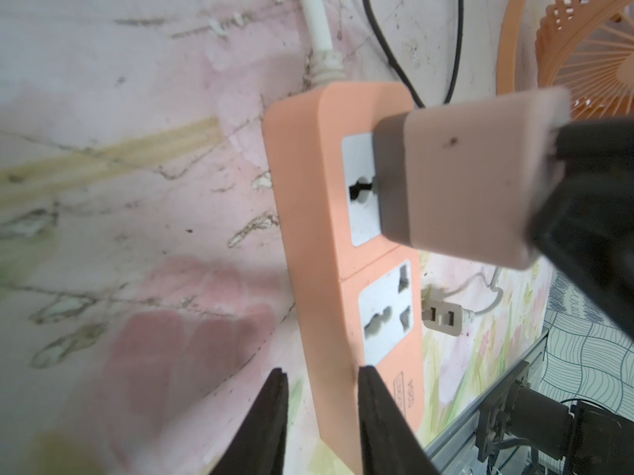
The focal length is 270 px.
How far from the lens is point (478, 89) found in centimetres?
19.8

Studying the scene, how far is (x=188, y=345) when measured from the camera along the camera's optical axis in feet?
0.295

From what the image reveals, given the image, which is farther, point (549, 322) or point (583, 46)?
point (549, 322)

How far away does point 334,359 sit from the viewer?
104 mm

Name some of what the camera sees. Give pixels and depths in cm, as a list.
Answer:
- adapter [462,177]: 6.6 cm
- power strip [306,184]: 8.5 cm

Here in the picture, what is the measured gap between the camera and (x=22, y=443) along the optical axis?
2.68 inches

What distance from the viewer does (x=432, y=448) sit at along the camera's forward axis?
0.242 m

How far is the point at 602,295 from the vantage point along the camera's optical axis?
0.053 meters

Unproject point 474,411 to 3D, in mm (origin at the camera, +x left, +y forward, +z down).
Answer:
(-181, 306, 187)

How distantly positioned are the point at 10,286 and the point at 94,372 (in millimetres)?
29

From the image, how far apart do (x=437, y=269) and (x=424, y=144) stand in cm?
14.8

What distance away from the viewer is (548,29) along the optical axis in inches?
8.61

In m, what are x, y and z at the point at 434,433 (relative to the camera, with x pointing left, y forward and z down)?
(-0.106, 0.241, 0.165)

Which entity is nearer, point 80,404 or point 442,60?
point 80,404

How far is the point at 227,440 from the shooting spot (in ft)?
0.346

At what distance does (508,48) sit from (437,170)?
0.724ft

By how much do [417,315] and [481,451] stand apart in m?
0.324

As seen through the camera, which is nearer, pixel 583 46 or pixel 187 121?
pixel 187 121
